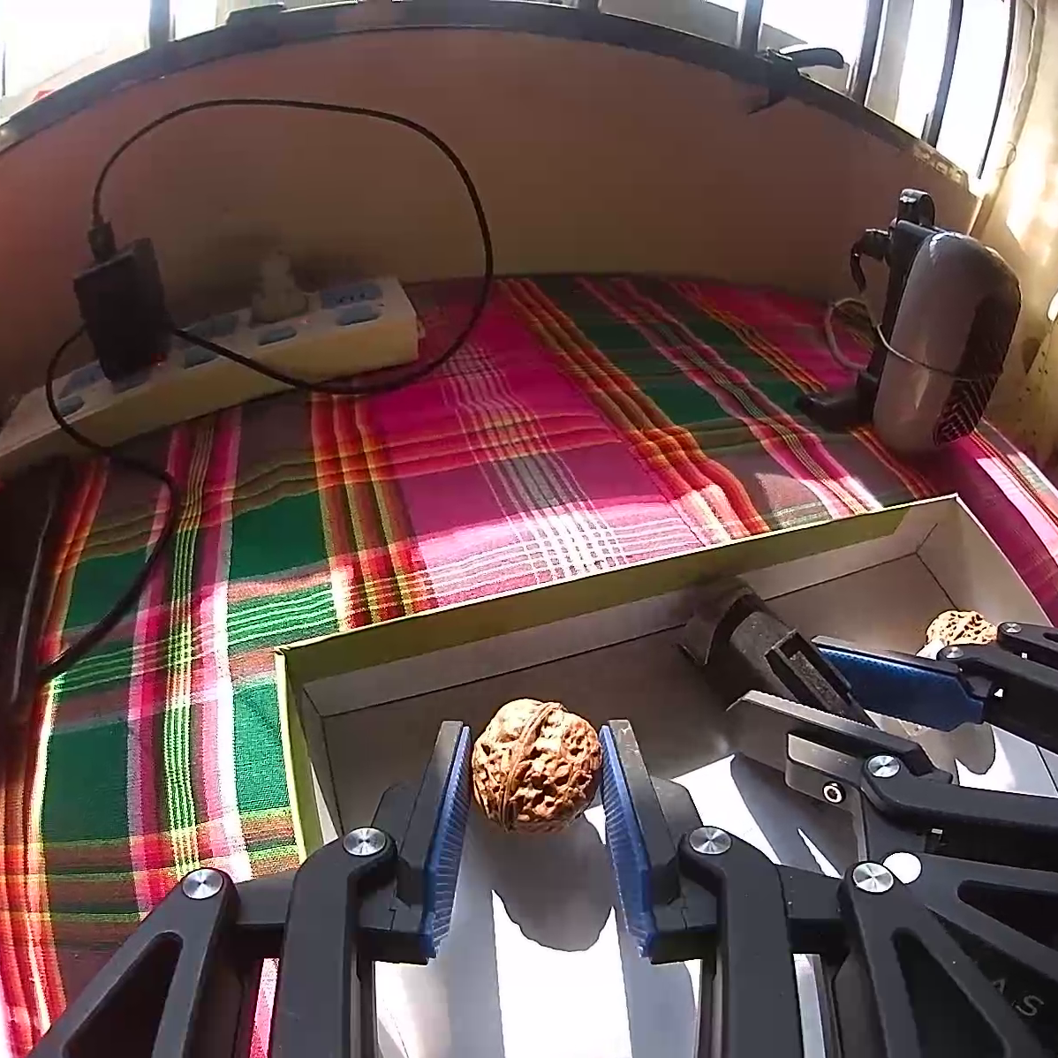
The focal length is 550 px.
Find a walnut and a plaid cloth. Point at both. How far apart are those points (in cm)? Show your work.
Walnut: pixel (534, 763), depth ≈ 10.7 cm
Plaid cloth: pixel (608, 424), depth ≈ 23.4 cm
Difference in the image plane ≈ 11.7 cm
Depth difference = 23.4 - 10.7 = 12.7 cm
Distance = √(difference in the image plane² + depth difference²) = √(11.7² + 12.7²) = 17.3 cm
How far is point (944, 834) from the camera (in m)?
0.07
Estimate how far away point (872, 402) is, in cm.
25.3
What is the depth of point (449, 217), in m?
0.30
